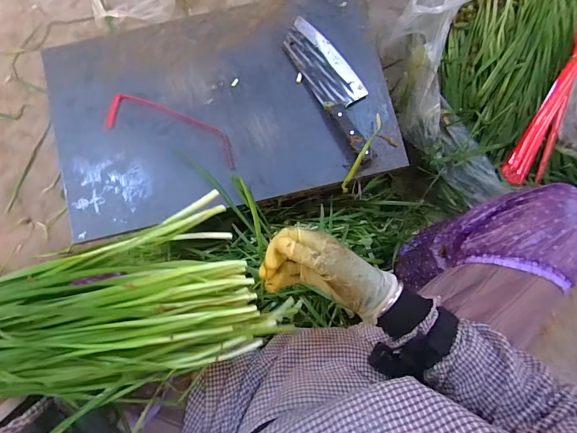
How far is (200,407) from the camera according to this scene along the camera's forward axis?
417 mm

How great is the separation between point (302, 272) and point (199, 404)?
0.700 ft

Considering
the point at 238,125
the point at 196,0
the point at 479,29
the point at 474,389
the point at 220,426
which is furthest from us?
the point at 196,0

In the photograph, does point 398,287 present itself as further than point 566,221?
No

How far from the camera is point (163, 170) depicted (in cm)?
60.6

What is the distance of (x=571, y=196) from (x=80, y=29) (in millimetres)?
1199

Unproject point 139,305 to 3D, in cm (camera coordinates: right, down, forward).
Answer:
(-13.2, 7.9, 29.5)

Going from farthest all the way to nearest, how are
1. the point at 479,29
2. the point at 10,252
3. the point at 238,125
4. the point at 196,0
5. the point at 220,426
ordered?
the point at 196,0
the point at 10,252
the point at 479,29
the point at 238,125
the point at 220,426

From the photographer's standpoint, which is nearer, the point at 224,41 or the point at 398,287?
the point at 398,287

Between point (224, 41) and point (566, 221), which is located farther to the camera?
point (224, 41)

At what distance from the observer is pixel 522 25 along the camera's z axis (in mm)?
661

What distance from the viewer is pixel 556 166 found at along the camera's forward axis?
2.468 feet

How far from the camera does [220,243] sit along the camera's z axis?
2.200 ft

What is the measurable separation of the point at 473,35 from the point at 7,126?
1137 mm

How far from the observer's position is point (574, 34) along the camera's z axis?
66.6 centimetres

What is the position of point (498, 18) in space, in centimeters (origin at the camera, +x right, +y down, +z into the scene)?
(39.1, -36.4, 67.1)

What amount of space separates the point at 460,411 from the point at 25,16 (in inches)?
52.82

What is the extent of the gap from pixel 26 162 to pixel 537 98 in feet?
3.930

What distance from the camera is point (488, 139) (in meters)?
0.711

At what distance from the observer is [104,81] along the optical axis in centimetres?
62.2

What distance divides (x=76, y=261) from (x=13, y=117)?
878 mm

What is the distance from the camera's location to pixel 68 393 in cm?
27.6

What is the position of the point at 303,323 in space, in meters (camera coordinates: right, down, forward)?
(0.027, 0.200, 0.620)
